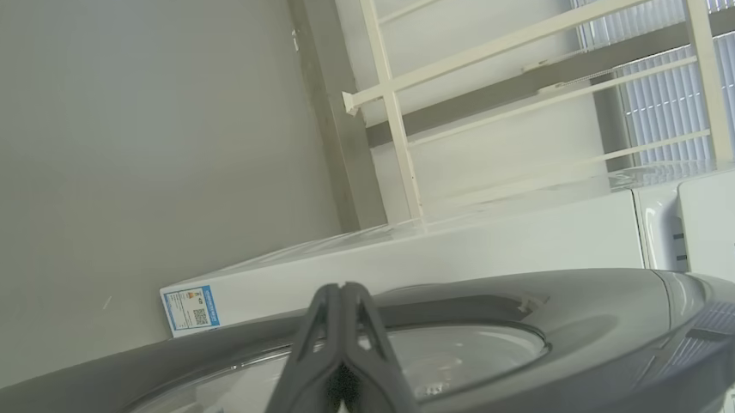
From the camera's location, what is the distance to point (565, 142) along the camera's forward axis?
1306mm

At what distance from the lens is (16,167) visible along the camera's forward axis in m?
0.571

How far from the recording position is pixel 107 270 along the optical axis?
0.642 metres

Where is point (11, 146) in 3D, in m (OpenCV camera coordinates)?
(-0.506, -0.088, 0.570)

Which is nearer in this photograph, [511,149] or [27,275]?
[27,275]

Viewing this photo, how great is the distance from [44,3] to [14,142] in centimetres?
25.2

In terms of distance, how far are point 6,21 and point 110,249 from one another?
0.365 metres

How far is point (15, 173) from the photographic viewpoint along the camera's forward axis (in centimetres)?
56.7

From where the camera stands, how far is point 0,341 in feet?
1.621

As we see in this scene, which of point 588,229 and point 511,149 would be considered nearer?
point 588,229

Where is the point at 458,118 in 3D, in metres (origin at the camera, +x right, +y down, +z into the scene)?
(0.288, -0.272, 1.379)

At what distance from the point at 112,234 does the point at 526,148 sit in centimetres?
115.0

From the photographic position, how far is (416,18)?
139.5 centimetres

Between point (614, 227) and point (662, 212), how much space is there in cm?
4.7

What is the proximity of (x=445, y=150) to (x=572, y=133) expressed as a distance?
1.212 feet

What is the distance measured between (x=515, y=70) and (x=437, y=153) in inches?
12.82

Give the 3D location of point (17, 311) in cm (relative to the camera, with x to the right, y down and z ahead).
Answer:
(-48.0, 14.2, 52.5)

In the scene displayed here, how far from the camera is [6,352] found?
49.8cm

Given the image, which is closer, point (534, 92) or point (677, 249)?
point (677, 249)

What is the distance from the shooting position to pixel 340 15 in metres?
1.473

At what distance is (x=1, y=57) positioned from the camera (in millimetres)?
583
